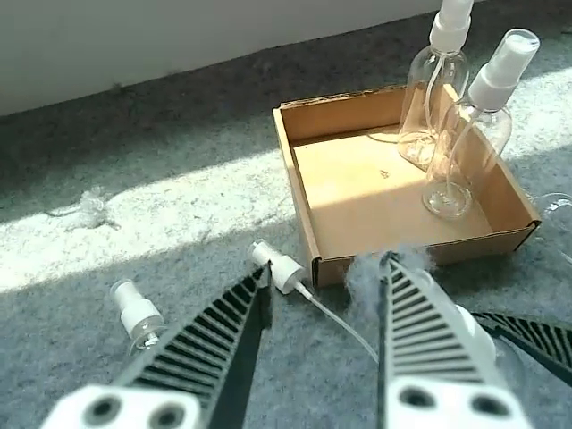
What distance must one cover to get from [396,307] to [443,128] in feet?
0.698

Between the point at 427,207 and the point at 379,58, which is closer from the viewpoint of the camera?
the point at 427,207

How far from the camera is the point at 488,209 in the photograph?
0.308 m

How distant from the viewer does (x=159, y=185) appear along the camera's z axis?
1.166 feet

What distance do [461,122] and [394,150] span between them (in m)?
0.098

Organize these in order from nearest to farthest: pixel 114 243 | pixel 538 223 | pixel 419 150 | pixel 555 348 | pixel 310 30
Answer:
pixel 555 348
pixel 538 223
pixel 114 243
pixel 419 150
pixel 310 30

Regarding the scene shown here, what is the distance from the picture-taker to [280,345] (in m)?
0.268

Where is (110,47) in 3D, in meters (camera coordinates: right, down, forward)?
(-0.176, -0.166, 0.406)

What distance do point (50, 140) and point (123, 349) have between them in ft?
0.781

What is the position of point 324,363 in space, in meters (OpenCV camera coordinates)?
(0.025, 0.096, 0.261)

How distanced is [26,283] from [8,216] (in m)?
0.075

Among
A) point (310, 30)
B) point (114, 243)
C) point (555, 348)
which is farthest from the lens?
point (310, 30)

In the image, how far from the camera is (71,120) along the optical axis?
41.3cm

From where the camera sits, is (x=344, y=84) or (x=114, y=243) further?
(x=344, y=84)

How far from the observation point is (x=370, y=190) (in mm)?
336

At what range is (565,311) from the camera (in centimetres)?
27.0

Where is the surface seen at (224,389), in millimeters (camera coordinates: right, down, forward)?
(-13, 38, 87)

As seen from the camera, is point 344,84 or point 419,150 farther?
point 344,84

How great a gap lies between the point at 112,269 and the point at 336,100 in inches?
9.02

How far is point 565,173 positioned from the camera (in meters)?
0.336

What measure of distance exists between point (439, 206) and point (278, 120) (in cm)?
14.8

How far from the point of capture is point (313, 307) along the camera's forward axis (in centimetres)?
28.3

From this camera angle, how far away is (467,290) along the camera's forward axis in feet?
0.929
